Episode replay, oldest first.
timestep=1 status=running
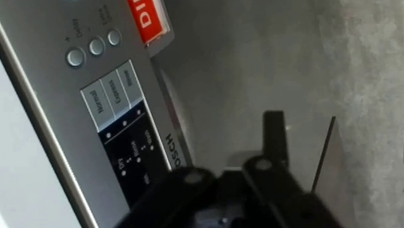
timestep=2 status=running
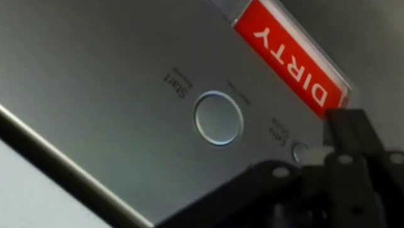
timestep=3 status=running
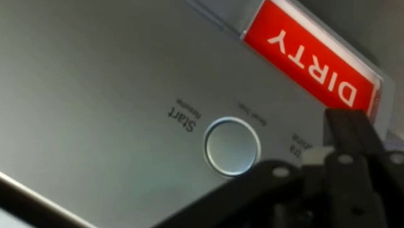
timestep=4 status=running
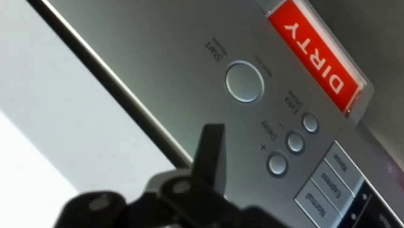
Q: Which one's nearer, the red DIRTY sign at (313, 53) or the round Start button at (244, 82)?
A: the round Start button
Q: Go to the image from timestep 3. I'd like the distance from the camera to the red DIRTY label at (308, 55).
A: ~0.220 m
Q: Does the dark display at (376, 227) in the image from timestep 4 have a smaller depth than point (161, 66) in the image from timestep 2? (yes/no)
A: no
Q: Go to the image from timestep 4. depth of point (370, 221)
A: ~0.248 m
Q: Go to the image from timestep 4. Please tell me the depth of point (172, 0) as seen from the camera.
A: ~0.227 m
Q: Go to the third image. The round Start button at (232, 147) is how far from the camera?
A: ~0.175 m
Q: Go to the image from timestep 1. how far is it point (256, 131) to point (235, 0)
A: ~0.327 m
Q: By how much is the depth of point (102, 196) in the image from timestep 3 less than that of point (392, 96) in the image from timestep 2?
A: 0.797 m
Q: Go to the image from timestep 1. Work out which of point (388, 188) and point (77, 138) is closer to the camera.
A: point (77, 138)
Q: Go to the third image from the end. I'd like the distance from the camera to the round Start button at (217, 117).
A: ~0.185 m
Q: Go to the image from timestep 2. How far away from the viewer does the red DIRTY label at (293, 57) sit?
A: ~0.240 m
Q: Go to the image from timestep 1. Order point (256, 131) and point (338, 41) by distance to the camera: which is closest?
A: point (338, 41)
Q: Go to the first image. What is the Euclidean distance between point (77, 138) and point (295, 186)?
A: ~0.191 m
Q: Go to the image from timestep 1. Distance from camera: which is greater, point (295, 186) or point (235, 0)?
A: point (235, 0)
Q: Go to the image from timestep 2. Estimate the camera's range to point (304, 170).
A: ~0.130 m
